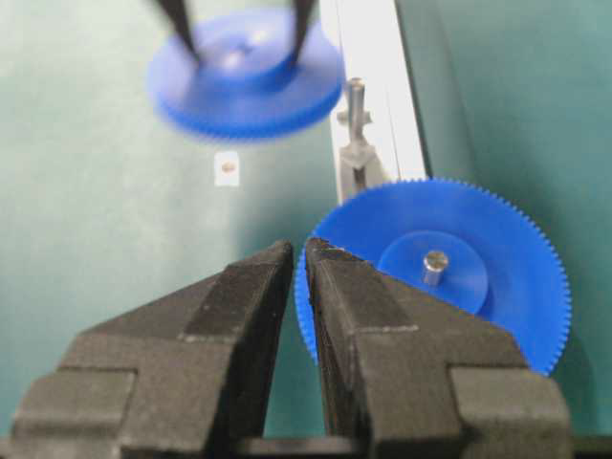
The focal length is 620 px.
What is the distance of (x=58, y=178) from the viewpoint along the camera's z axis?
47.6 cm

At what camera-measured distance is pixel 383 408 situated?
2.94 inches

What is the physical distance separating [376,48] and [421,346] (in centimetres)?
45.4

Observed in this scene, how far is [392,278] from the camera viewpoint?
123mm

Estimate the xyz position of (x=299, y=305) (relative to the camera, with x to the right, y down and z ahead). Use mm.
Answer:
(-1, 38, 351)

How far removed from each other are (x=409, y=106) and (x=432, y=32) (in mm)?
108

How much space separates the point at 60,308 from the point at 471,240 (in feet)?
0.889

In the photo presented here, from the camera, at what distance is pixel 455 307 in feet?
0.327

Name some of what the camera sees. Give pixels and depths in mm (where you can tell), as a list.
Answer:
- shaft [355,115]: 412 mm
- tiny white tag [227,169]: 470 mm
- small gear [245,76]

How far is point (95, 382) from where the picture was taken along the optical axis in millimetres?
78

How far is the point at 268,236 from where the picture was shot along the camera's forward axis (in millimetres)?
436

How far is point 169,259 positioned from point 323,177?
126mm

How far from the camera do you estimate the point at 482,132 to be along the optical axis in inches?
18.59

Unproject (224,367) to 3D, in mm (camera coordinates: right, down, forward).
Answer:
(-10, 17, 82)

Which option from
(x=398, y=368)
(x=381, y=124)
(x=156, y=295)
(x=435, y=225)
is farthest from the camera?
(x=381, y=124)

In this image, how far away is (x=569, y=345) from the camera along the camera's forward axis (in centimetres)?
38.2

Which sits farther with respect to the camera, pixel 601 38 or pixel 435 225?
pixel 601 38

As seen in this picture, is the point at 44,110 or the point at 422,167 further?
the point at 44,110
